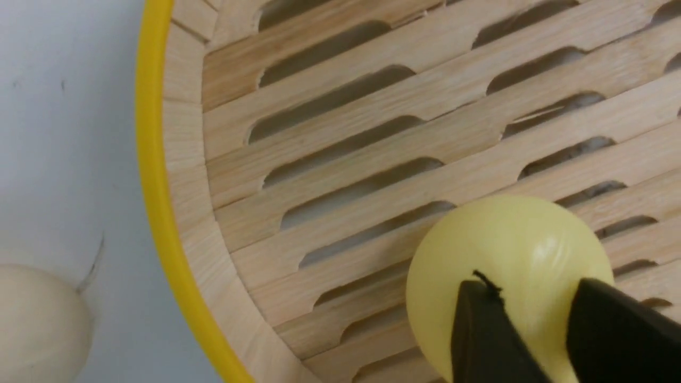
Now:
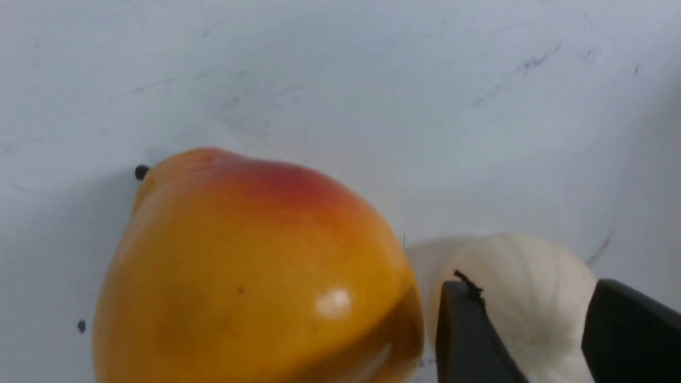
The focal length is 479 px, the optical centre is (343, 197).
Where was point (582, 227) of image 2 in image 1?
[78, 241]
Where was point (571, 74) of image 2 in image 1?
[11, 109]
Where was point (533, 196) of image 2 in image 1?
[25, 227]
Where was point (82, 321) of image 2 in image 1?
out of view
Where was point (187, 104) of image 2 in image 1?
out of view
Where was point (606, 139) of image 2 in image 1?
[65, 157]
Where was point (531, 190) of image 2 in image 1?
[22, 222]
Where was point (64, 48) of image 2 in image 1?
out of view
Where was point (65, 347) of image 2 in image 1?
out of view
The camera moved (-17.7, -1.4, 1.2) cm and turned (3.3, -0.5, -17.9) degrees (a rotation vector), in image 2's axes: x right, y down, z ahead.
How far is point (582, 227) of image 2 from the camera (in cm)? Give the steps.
In image 1: (78, 241)
Lens distortion: small
With the camera's turn undone = (78, 241) rotated by (-3.3, 0.5, 17.9) degrees = (78, 185)
Shift in x = 78 - 582 = -504 px
Pixels from centre = 78 - 343 = -265 px
Depth = (focal length × move right - pixels from centre × move ahead) / shift = (479 × (-17.7) - (-265) × 1.2) / (-504) = (-8478.3 - (-318)) / (-504) = -8160.3 / (-504) = 16.2 cm
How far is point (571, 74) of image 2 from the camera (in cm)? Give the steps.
In image 1: (11, 109)
Lens distortion: small
With the camera's turn undone = (11, 109) rotated by (-3.3, 0.5, 17.9) degrees = (60, 42)
Shift in x = 60 - 571 = -511 px
Pixels from centre = 60 - 343 = -283 px
Depth = (focal length × move right - pixels from centre × move ahead) / shift = (479 × (-17.7) - (-283) × 1.2) / (-511) = (-8478.3 - (-339.6)) / (-511) = -8138.7 / (-511) = 15.9 cm
